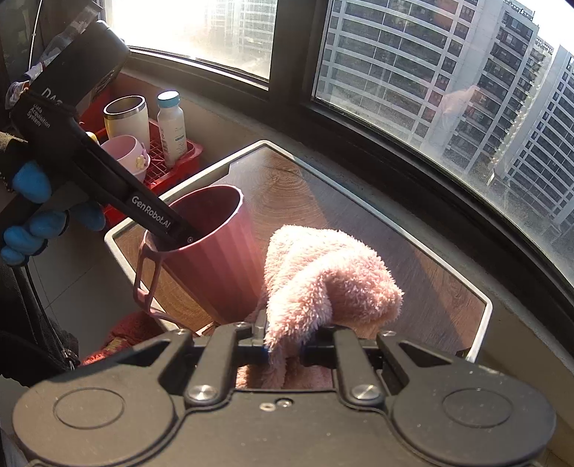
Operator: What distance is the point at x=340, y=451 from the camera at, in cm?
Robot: 3.7 cm
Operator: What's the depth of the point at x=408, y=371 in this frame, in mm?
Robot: 61 mm
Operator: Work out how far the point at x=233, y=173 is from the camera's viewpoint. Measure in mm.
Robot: 356 mm
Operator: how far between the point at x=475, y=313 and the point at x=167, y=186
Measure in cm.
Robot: 52.4 cm
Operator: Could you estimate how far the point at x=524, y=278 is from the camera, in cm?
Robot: 29.3 cm
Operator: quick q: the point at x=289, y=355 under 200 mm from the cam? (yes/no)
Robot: yes
